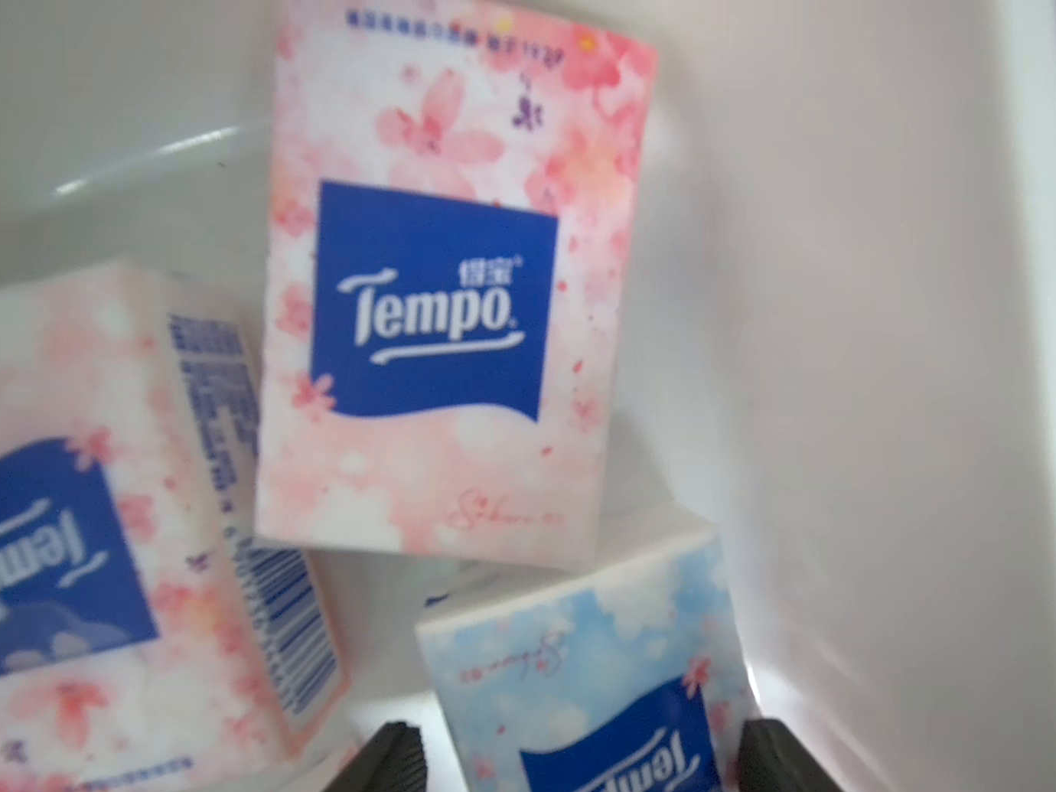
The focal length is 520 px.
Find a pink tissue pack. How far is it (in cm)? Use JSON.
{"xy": [457, 141], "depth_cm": 7.1}
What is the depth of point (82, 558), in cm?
7.3
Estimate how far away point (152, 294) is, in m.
0.073
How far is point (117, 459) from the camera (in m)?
0.072
